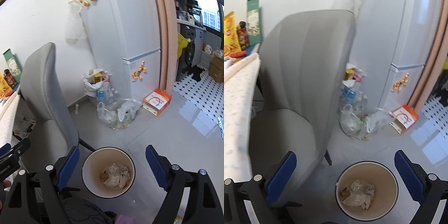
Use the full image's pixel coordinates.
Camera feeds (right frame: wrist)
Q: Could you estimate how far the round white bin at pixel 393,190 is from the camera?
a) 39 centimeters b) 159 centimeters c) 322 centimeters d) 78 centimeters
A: a
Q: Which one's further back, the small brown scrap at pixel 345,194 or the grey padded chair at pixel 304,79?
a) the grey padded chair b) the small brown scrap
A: b
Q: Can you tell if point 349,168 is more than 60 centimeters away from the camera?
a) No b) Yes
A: a
